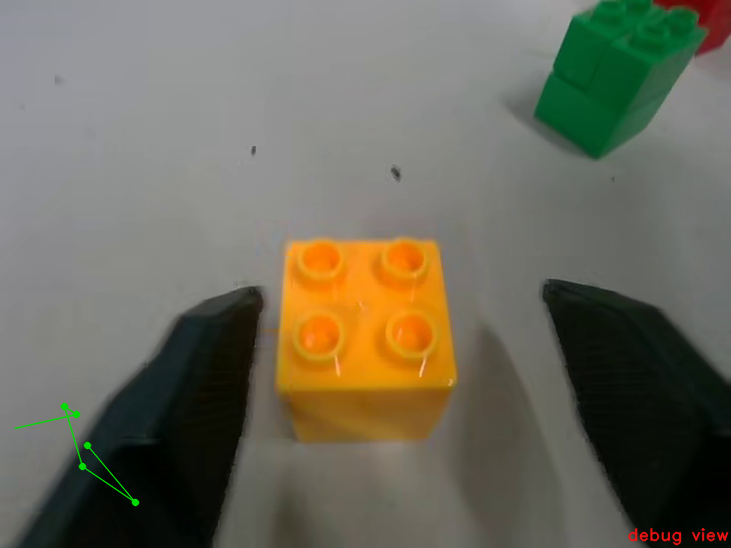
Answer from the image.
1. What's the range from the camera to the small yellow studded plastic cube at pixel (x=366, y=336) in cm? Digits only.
8.8
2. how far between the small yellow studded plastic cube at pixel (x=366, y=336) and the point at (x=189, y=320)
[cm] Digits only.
3.5
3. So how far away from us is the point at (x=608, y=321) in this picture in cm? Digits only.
7.5
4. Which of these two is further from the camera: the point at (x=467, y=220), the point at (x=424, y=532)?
point at (x=467, y=220)
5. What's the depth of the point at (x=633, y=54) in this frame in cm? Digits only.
13.6
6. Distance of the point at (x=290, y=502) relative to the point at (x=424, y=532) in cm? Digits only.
2.9
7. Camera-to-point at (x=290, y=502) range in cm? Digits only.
9.7
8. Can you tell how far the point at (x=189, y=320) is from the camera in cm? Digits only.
8.7
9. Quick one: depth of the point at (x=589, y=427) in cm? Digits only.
8.2
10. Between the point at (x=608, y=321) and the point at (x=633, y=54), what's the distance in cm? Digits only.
10.5
